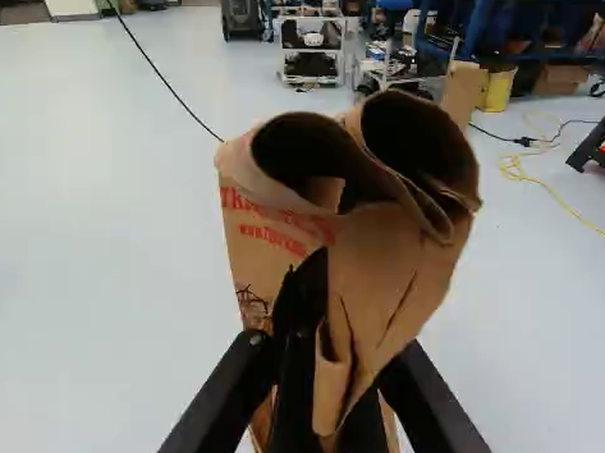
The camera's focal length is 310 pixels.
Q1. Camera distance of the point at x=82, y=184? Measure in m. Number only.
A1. 1.60

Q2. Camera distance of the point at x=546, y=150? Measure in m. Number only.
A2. 1.75

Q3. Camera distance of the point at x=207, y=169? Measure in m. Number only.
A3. 1.68

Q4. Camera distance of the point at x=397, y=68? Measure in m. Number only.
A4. 1.78

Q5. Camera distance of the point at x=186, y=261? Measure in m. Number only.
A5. 1.23

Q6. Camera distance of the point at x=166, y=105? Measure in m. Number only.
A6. 2.27

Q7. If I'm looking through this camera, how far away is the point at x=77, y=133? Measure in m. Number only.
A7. 1.99

